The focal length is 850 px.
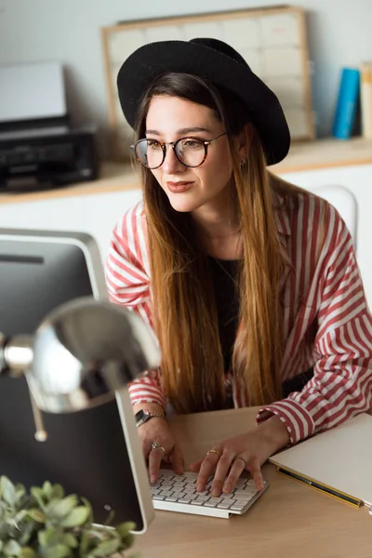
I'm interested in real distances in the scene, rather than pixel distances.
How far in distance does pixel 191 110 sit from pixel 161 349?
437mm

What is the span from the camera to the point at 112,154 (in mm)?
3389

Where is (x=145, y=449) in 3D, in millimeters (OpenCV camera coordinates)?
(-61, 257, 1275)

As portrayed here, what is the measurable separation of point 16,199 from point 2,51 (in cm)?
71

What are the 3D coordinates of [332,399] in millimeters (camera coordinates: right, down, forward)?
(242, 199, 1396)

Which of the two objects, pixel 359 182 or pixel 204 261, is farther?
pixel 359 182

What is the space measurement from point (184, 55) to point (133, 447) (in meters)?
0.81

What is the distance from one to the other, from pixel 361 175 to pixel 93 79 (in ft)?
3.69

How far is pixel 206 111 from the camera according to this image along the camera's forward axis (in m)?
1.49

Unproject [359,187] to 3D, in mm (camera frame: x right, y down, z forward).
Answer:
(618, -327, 3014)

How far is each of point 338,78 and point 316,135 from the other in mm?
237

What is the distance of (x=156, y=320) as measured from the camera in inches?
62.2

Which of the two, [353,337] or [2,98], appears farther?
[2,98]

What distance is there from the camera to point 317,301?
1574 millimetres

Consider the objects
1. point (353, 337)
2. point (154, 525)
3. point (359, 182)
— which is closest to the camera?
point (154, 525)

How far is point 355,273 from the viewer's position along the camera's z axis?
61.3 inches

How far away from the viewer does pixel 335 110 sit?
11.1 ft

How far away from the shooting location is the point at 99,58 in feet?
10.9

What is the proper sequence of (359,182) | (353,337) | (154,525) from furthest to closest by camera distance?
1. (359,182)
2. (353,337)
3. (154,525)

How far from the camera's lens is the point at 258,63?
10.8 ft

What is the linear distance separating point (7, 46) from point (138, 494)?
8.97ft

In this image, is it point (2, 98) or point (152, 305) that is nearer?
point (152, 305)

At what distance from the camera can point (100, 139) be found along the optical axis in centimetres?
338
